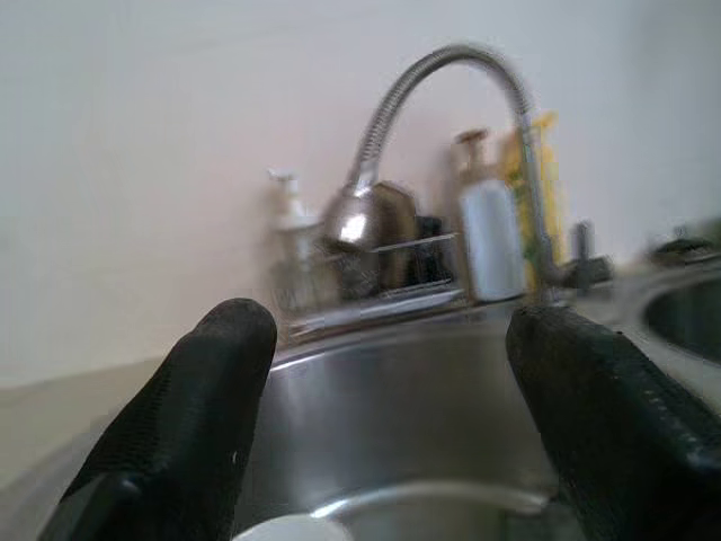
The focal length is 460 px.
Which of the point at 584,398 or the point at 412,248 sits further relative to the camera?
the point at 412,248

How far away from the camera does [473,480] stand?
45.2 centimetres

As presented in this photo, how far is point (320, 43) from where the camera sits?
0.534 metres

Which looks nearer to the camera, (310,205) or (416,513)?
(416,513)

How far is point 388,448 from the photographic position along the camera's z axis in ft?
1.515

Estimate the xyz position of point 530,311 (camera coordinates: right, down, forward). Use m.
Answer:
(0.035, 0.009, 0.098)

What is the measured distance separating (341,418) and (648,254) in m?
0.431

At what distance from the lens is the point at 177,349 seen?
75 millimetres

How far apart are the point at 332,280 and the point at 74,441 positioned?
275 millimetres

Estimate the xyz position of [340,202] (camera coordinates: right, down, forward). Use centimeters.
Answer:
(-1.6, -4.5, 30.8)

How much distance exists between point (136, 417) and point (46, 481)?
30.4 centimetres

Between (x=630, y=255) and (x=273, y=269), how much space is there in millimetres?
447

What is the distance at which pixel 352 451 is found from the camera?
455mm

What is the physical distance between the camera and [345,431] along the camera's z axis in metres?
0.455

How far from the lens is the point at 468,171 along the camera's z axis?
521mm

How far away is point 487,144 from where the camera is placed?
0.549 m

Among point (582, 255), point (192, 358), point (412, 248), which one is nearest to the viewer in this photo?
point (192, 358)

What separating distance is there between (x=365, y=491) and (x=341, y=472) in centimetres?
3.2

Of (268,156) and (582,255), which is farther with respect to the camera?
(268,156)

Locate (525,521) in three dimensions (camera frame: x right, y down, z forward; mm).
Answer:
(144, 225, 409)

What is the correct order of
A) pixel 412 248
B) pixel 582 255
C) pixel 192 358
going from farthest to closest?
pixel 412 248 → pixel 582 255 → pixel 192 358

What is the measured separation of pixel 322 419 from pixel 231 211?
0.263m

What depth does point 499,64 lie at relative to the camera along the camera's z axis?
413 millimetres
